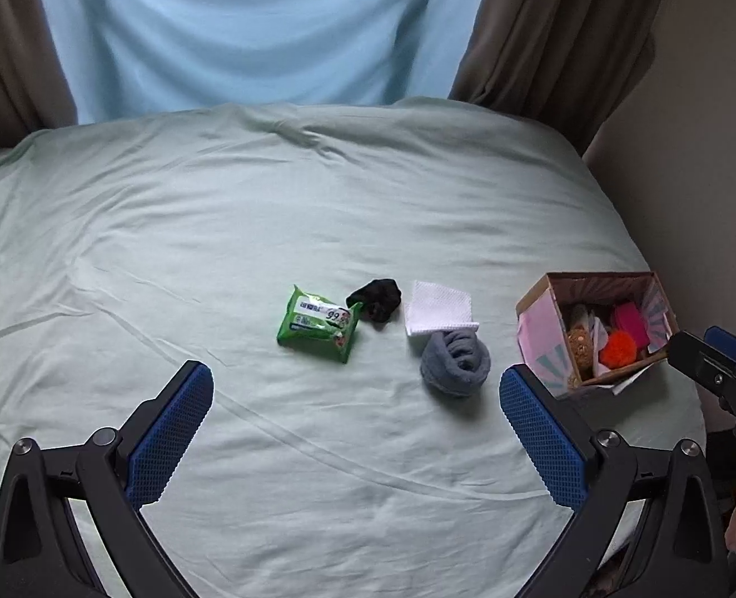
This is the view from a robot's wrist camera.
**How far is the spot at (x=250, y=167) from me, looking through this camera? Give it in inches. Reply in plain English.**
Its depth is about 22.4 inches.

**Say whether the spot at (x=121, y=119) is located less than 40 inches from the camera that shot this. (yes/no)**
Yes.

**Distance, the spot at (x=250, y=167) to the spot at (x=515, y=503)? Give it in inches. Reply in plain English.**
My estimate is 27.0 inches.

